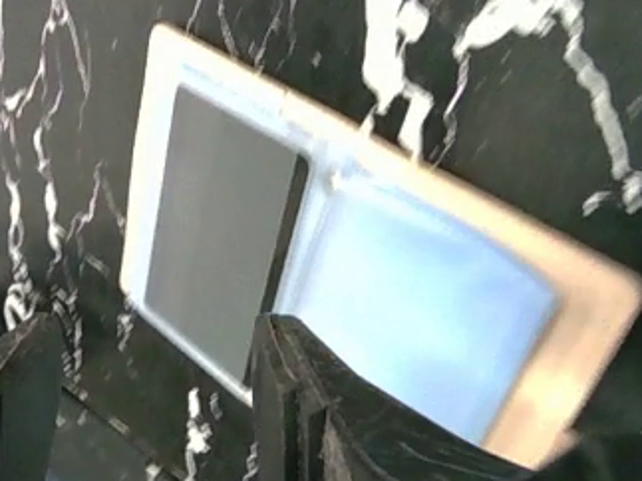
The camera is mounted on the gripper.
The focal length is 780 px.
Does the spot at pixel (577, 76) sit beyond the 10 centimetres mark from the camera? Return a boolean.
true
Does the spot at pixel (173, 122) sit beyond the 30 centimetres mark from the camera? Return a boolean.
false
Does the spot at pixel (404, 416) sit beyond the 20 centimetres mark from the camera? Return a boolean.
false
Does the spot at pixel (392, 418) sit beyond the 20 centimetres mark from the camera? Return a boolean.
false
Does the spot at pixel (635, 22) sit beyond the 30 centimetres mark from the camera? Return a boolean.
false
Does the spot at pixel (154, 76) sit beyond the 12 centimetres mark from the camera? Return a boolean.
true
